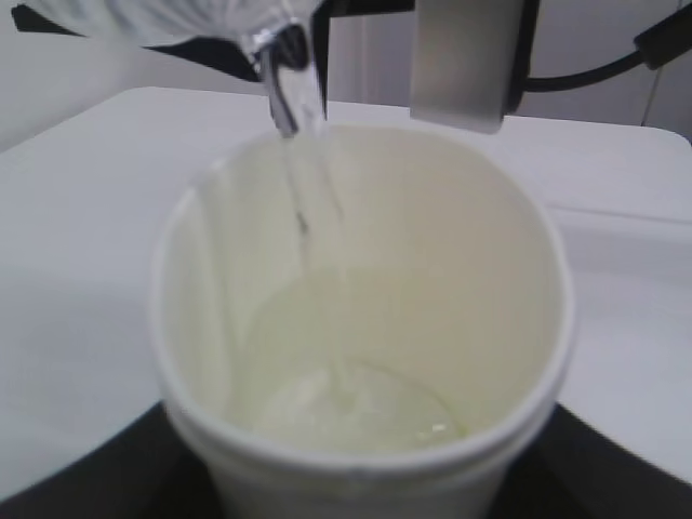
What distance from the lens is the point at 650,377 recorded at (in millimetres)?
248

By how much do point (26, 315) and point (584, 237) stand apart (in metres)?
0.333

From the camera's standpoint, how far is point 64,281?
310 mm

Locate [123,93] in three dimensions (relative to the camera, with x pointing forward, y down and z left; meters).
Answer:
(0.596, -0.165, 0.247)

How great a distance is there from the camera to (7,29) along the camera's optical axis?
46.2 centimetres

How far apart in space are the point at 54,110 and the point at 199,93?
145 mm

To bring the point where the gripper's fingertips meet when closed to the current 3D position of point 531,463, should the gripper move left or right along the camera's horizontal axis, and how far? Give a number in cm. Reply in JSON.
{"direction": "right", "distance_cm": 2.3}

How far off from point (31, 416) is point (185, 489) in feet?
0.647

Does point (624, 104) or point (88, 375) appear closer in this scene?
point (88, 375)

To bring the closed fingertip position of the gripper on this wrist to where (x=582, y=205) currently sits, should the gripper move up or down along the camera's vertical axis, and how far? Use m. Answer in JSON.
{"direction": "up", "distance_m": 0.061}

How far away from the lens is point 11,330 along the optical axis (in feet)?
0.906

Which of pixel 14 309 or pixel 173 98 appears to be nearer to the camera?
pixel 14 309

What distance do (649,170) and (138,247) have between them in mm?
389

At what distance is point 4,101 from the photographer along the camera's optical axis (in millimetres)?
472

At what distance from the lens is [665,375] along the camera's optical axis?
24.9cm

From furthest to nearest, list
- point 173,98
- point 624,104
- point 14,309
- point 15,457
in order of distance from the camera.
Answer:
point 624,104, point 173,98, point 14,309, point 15,457

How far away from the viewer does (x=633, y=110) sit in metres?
1.876

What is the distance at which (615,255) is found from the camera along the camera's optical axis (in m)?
0.330

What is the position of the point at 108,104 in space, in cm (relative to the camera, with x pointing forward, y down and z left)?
(56.6, -14.5, 25.1)

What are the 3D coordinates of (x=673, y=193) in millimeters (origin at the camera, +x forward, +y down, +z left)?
(396, -36, -241)

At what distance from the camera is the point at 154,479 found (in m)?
0.070

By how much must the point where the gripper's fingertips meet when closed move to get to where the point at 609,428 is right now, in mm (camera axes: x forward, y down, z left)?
(105, 43, -107)

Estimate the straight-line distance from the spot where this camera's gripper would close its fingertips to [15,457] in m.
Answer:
0.171

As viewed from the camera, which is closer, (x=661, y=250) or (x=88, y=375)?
(x=88, y=375)

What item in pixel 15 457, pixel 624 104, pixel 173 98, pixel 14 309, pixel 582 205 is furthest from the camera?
pixel 624 104

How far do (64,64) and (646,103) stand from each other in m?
1.916
